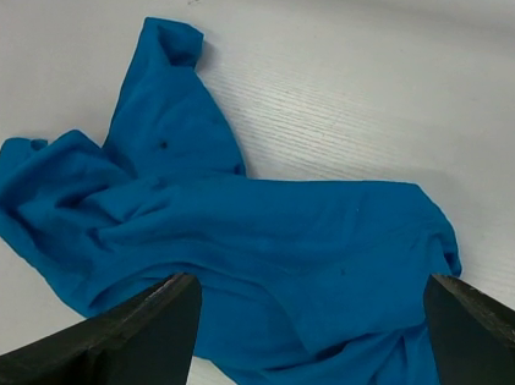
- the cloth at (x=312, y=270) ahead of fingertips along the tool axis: 10.0 cm
